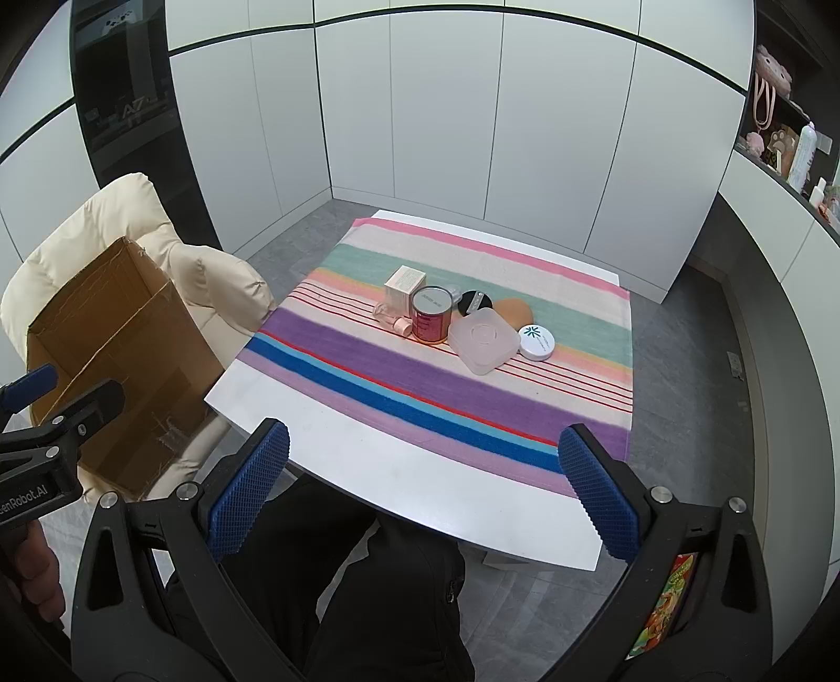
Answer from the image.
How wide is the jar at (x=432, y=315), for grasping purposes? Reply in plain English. About 0.054 m.
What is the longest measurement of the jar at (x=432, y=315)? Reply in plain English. Looks like 0.079 m.
